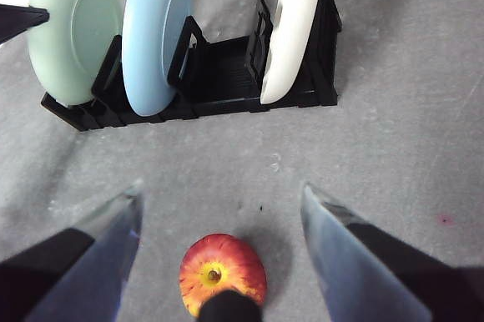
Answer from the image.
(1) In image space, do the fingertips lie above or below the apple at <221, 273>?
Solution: above
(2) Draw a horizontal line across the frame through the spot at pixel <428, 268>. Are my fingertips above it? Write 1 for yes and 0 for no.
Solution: 1
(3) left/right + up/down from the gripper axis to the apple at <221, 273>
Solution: 1 millimetre to the left, 150 millimetres down
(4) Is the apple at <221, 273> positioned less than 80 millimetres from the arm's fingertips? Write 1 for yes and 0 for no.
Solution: 0
